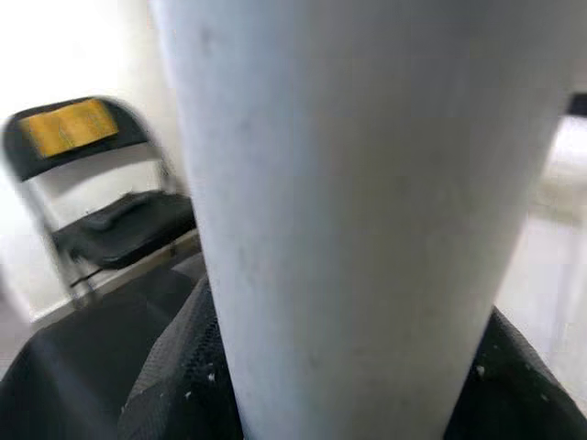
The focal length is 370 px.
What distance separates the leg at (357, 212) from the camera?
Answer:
Approximately 5.0 cm
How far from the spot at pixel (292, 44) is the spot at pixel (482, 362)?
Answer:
Approximately 5.8 cm
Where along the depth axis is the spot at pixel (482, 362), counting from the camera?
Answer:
Approximately 6.2 cm
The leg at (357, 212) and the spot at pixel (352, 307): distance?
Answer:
Approximately 1.6 cm
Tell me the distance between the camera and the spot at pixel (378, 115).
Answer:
Approximately 4.5 cm
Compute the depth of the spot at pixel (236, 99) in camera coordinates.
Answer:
Approximately 4.8 cm
